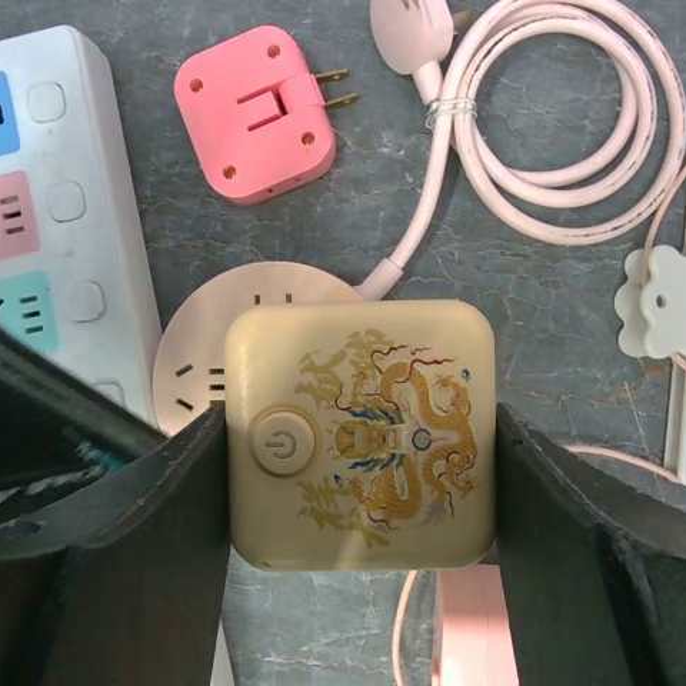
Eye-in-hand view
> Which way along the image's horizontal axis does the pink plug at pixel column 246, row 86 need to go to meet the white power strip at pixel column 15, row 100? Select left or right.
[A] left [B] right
A
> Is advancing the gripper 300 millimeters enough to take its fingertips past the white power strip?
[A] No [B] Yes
B
